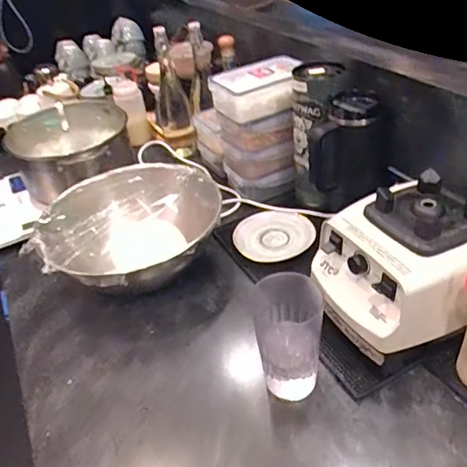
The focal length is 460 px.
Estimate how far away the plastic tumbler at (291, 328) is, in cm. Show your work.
Edge pixels: (289, 271), (289, 401)
Actual span ≈ 17.3 cm
Span in pixels = 401 − 271 = 130 px
Depth = focal length × actual span ÷ span in pixels = 460 × 17.3 ÷ 130 = 61.2 cm
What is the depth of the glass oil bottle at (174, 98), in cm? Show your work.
Edge pixels: (158, 25), (183, 156)
Actual span ≈ 32.5 cm
Span in pixels = √((183 − 158)² + (156 − 25)²) = 133 px
Depth = focal length × actual span ÷ span in pixels = 460 × 32.5 ÷ 133 = 112.4 cm
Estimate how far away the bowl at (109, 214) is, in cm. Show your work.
Edge pixels: (36, 223), (218, 223)
Actual span ≈ 33.5 cm
Span in pixels = 218 − 36 = 182 px
Depth = focal length × actual span ÷ span in pixels = 460 × 33.5 ÷ 182 = 84.7 cm
